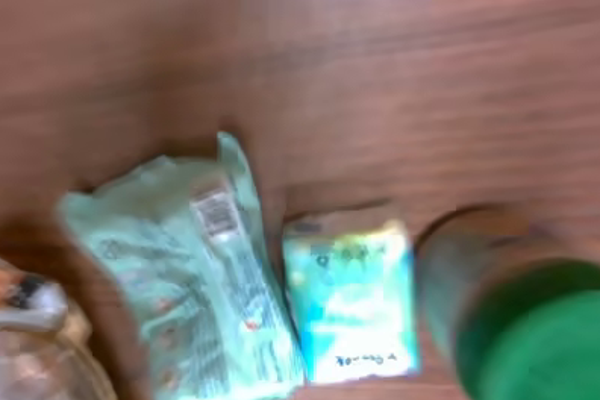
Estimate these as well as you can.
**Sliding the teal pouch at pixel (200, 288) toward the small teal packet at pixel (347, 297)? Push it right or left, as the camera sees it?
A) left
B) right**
B

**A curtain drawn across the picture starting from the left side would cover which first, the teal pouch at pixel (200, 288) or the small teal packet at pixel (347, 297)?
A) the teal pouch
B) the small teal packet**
A

